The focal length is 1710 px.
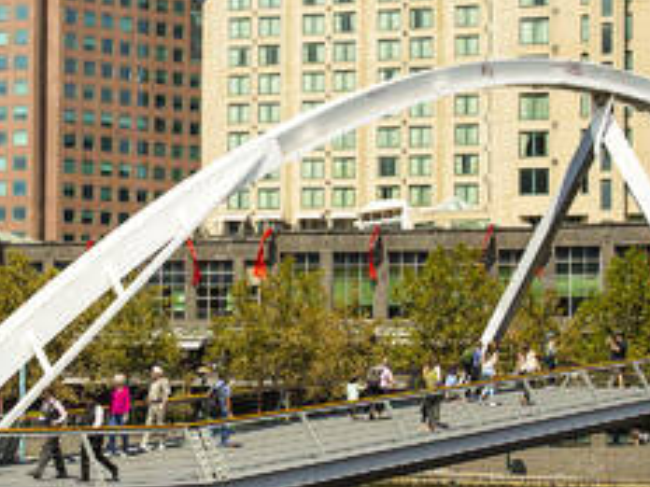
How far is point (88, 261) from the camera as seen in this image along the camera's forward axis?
105 feet

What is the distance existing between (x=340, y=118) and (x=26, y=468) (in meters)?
13.5

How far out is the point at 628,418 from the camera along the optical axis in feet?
135

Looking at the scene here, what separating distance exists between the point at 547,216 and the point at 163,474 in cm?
2412

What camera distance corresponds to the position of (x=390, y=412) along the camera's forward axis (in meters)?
36.5

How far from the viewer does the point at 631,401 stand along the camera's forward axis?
41600 millimetres

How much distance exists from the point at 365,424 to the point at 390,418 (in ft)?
3.52

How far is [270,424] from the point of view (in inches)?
1336

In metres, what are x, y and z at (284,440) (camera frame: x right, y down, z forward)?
(-0.80, 3.79, 33.08)

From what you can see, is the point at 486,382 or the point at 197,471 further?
the point at 486,382

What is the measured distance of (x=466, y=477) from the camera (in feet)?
250

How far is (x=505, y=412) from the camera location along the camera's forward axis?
38923 millimetres

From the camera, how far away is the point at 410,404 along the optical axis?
1487 inches

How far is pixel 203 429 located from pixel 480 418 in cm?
875

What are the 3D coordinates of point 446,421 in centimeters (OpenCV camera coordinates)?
(258, 380, 3705)

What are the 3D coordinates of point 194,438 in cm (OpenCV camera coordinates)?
(-237, 353, 3103)

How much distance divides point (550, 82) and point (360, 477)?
16.8 metres

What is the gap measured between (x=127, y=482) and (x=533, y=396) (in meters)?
14.1

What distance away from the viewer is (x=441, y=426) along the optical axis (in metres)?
36.1
